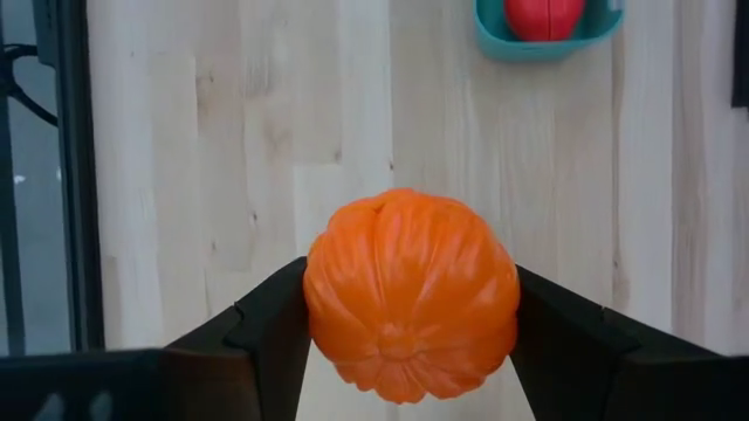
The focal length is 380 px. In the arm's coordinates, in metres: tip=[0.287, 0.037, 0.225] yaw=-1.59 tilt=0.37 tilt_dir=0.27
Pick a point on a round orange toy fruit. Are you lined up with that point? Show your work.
Round orange toy fruit: at (412, 287)
Spot straight below the gripper: (412, 280)
Offset right in the picture ≈ 0.001 m
Offset up in the picture ≈ 0.005 m
Picture right, in the arm's axes = (cos(yaw), sin(yaw)) = (cos(-1.59), sin(-1.59)) = (-0.019, -1.000)
Picture up, in the arm's axes = (-sin(yaw), cos(yaw)) = (1.000, -0.019)
Move = offset right × picture right + offset up × picture up = 0.001 × (-0.019, -1.000) + 0.005 × (1.000, -0.019) = (0.005, -0.001) m
Target = tip + move = (0.287, 0.037) + (0.005, -0.001) = (0.292, 0.036) m
Distance to move = √(0.005² + (-0.001)²) = 0.005 m
Lined up (within 0.02 m)? 0.005 < 0.02, so yes
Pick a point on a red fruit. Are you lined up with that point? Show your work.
Red fruit: at (542, 19)
Spot straight below the gripper: (412, 280)
Offset right in the picture ≈ 0.093 m
Offset up in the picture ≈ 0.166 m
Picture right, in the arm's axes = (cos(yaw), sin(yaw)) = (cos(-1.59), sin(-1.59)) = (-0.019, -1.000)
Picture up, in the arm's axes = (-sin(yaw), cos(yaw)) = (1.000, -0.019)
Move = offset right × picture right + offset up × picture up = 0.093 × (-0.019, -1.000) + 0.166 × (1.000, -0.019) = (0.164, -0.096) m
Target = tip + move = (0.287, 0.037) + (0.164, -0.096) = (0.451, -0.059) m
Distance to move = √(0.164² + (-0.096)²) = 0.190 m
Lined up (within 0.02 m)? 0.190 ≥ 0.02, so no
